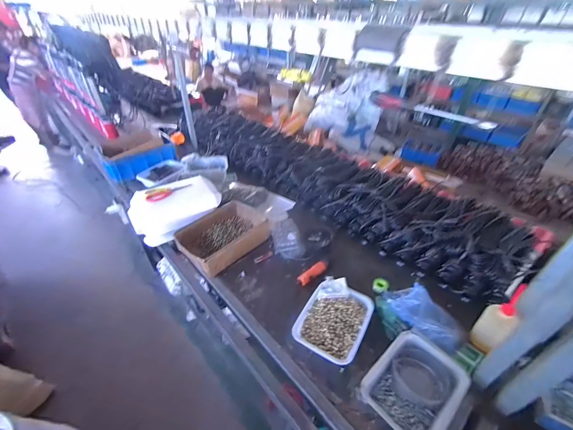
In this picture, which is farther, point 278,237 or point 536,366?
point 278,237

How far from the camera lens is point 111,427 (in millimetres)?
1671

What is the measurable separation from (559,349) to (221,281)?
92.9 cm

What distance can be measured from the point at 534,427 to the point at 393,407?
324 millimetres

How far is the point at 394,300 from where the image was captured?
2.785 ft

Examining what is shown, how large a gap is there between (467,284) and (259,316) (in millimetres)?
738

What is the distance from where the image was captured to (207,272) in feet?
3.352

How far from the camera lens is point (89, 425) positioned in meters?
1.722

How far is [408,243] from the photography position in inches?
43.83

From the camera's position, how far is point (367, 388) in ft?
2.388

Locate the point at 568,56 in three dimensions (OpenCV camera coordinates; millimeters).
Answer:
(399, -224, 388)

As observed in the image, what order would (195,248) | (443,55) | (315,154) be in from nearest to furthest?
(443,55), (195,248), (315,154)

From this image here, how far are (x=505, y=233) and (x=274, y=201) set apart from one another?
99.8cm

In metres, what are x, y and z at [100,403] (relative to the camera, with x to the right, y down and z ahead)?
(-1.200, 1.212, 1.762)

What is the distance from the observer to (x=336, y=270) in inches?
44.35

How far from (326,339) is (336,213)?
62.4 cm

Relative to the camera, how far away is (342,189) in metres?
1.346

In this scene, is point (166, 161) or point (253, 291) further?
point (166, 161)

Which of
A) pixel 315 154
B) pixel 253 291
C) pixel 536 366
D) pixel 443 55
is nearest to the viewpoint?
pixel 443 55

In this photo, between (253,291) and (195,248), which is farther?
(195,248)

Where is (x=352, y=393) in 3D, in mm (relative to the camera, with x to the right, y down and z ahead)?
(182, 490, 753)

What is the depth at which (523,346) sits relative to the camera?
601 mm

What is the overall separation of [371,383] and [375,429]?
0.324 feet
